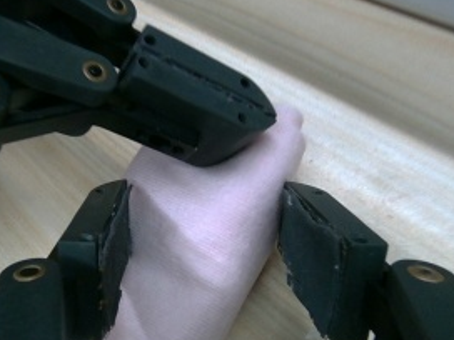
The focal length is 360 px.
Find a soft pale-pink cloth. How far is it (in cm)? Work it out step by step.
Location: (202, 209)
Edges: (132, 227), (261, 268)
Size in the image = √((261 - 132)² + (268 - 227)²) = 135 px
Physical size ≈ 3.3 cm
Depth = focal length · physical size / size in the image = 360 · 3.3 / 135 = 8.8 cm
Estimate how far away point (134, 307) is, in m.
0.086
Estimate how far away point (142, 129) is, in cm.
8.5
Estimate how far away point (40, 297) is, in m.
0.058
